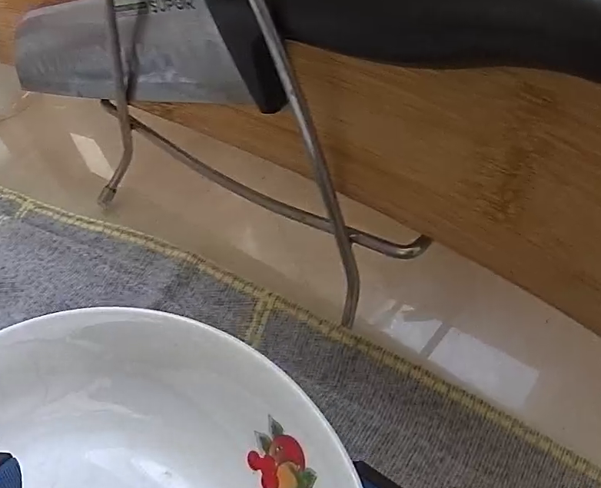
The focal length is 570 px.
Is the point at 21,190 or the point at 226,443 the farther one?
the point at 21,190

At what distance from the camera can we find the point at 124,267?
23.8 cm

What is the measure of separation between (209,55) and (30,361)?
11.0cm

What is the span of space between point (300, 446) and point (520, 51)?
0.097 m

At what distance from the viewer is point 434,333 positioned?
203 millimetres

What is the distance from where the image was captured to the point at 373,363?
19.8 cm

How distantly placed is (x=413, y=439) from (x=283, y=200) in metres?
0.120

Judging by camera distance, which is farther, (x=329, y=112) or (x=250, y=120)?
(x=250, y=120)

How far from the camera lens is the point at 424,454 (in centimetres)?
17.6

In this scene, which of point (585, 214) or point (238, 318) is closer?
point (585, 214)

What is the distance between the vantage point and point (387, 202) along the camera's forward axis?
17.0cm

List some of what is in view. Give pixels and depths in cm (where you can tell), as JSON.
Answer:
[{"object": "bamboo cutting board", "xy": [481, 146], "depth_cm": 14.4}, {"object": "wire rack", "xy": [221, 61]}, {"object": "black-handled knife", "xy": [353, 28], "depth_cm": 13.3}]

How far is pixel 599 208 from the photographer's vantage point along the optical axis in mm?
129

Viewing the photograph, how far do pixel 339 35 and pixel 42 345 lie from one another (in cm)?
11.4

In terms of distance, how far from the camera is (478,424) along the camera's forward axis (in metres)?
0.180

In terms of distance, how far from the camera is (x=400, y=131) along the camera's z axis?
6.21 inches

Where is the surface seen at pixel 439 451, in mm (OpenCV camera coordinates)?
(48, 65, 176)

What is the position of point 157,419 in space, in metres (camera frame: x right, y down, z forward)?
(-0.036, 0.045, 0.140)
